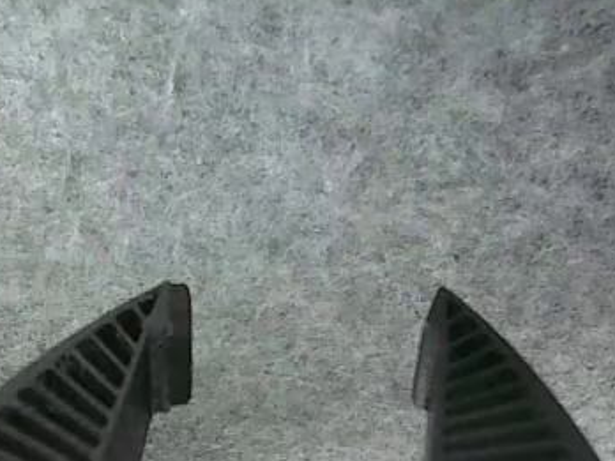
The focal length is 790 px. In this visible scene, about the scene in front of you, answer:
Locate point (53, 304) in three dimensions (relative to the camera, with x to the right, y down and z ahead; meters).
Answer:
(-0.069, 0.020, 0.215)

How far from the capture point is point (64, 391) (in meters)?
0.107

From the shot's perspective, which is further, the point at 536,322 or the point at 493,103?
the point at 536,322

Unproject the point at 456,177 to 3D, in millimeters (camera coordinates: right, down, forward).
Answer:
(36, -13, 198)

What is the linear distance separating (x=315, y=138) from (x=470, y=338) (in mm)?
85

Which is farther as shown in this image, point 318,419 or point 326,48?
point 318,419

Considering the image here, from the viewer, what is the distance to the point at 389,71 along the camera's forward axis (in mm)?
183

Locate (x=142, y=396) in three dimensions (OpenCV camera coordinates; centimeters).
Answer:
(-2.4, 2.5, 11.8)

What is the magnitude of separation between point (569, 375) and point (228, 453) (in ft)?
0.332

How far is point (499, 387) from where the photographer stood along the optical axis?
4.26 inches

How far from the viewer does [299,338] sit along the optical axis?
0.223 meters

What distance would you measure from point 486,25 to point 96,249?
0.365 feet

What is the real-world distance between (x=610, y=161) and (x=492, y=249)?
35mm

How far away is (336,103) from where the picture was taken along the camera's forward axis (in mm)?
187

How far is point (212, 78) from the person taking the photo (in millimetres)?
183

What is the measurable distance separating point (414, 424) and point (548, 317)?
0.051 meters

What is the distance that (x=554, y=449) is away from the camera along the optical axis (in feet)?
0.316

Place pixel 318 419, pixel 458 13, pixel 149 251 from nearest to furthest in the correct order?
1. pixel 458 13
2. pixel 149 251
3. pixel 318 419

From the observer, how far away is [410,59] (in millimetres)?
182

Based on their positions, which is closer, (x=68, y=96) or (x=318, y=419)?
(x=68, y=96)

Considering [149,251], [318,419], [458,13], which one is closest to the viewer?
[458,13]

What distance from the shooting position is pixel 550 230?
20.7 centimetres

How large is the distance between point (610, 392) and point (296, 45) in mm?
137
